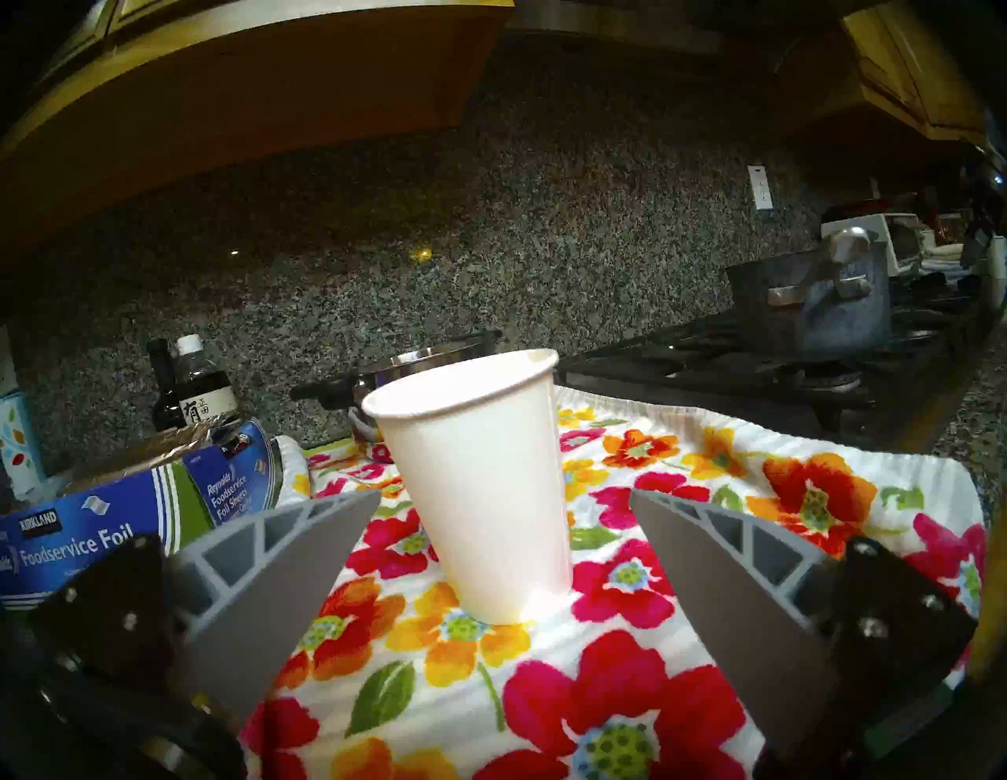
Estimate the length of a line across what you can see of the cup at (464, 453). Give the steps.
True size ≈ 12.1 cm
Edge pixels: (458, 362), (476, 619)
Size in pixels = √((476 − 458)² + (619 − 362)²) = 258 px
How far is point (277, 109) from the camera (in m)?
0.425
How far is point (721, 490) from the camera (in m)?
0.215
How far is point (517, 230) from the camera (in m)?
0.660
